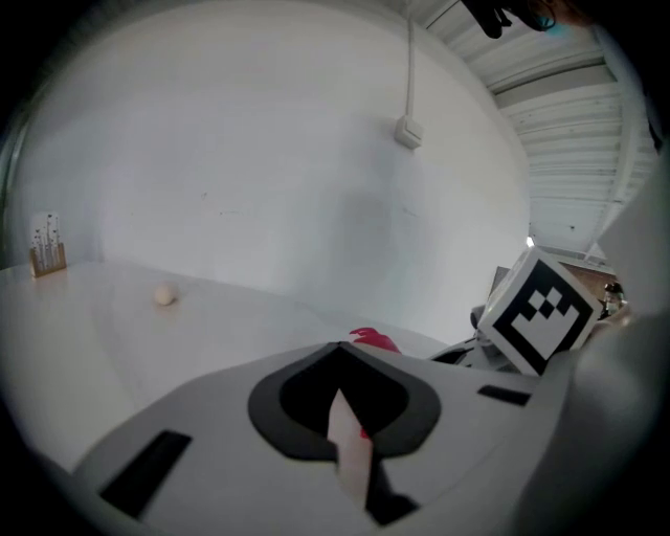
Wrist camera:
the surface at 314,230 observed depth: 40.0 cm
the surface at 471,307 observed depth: 75.0 cm
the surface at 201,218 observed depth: 30.8 cm
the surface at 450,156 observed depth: 48.8 cm
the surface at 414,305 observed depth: 56.9 cm
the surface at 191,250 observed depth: 31.3 cm
